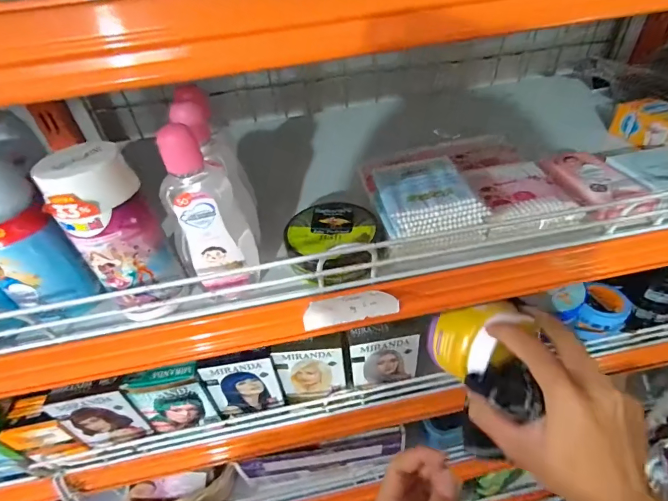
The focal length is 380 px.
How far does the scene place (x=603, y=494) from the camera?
0.868 ft

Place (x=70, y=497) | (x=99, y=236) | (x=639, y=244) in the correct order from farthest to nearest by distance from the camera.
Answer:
1. (x=70, y=497)
2. (x=639, y=244)
3. (x=99, y=236)

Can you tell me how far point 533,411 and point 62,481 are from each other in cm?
46.3

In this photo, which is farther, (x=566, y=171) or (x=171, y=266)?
(x=566, y=171)

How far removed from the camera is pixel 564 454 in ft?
0.90

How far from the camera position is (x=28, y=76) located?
158 mm

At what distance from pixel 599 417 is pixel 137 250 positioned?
326 millimetres

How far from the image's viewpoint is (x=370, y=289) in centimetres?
29.3

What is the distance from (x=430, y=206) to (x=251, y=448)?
0.34 m

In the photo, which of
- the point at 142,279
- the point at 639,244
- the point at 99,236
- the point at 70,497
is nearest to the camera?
the point at 99,236

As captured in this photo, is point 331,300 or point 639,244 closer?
point 331,300

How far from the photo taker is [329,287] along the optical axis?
0.944ft

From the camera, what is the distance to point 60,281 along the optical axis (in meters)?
0.27

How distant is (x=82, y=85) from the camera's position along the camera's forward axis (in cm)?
16.2

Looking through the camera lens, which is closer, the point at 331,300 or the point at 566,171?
the point at 331,300

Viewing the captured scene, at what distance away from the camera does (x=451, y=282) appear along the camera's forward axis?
305 millimetres

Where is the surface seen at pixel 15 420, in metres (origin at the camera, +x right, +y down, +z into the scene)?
(-0.298, 0.159, 0.355)

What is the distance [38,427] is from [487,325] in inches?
16.17

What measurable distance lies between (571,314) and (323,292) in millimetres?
255

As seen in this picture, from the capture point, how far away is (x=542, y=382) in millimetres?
270

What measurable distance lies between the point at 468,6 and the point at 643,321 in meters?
0.44

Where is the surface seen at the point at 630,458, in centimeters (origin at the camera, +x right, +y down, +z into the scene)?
(20.6, 14.5, 26.5)

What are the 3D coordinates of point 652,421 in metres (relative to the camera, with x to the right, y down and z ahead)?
(0.437, 0.235, 0.522)
